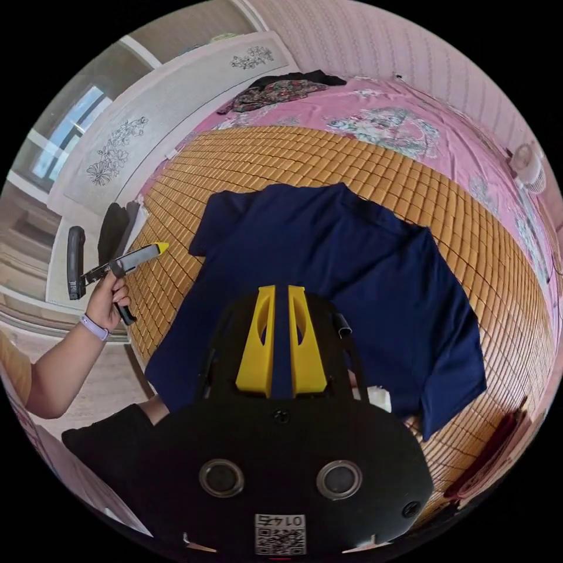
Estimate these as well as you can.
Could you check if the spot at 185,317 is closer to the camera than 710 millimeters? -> yes
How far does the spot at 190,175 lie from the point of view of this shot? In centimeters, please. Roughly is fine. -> 43 centimeters
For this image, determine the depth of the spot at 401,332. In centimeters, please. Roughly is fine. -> 19 centimeters
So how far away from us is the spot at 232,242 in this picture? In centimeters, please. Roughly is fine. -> 29 centimeters
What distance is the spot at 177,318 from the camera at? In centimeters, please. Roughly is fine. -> 29 centimeters
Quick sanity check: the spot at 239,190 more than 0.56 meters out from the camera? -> no
